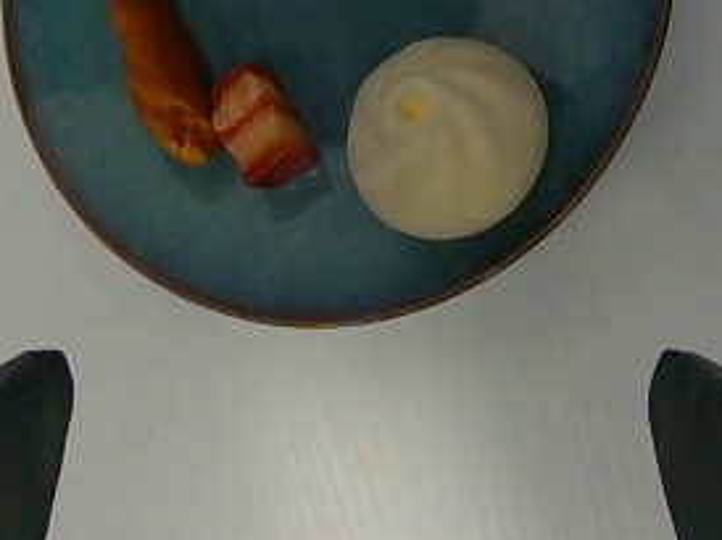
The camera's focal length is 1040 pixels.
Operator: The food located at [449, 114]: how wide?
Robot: 5.5 cm
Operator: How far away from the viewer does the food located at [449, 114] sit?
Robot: 27.7 cm
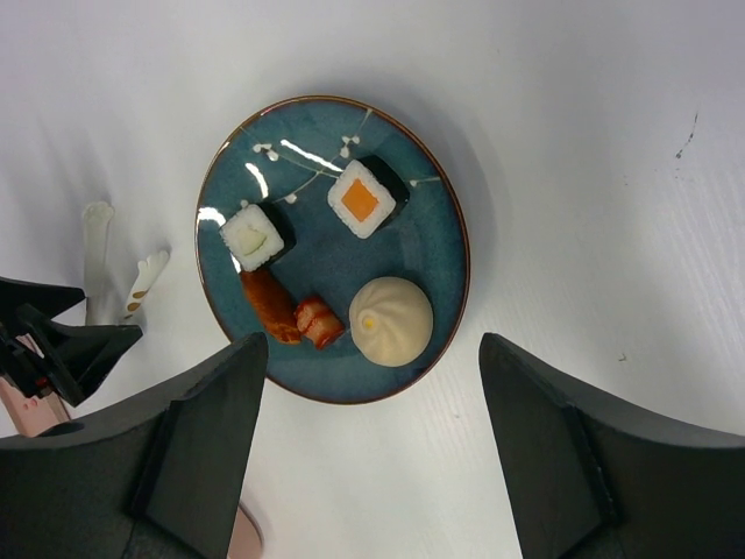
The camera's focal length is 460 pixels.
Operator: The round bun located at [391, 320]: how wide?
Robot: 5.2 cm
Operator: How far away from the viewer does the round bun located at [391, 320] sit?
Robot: 28.1 cm
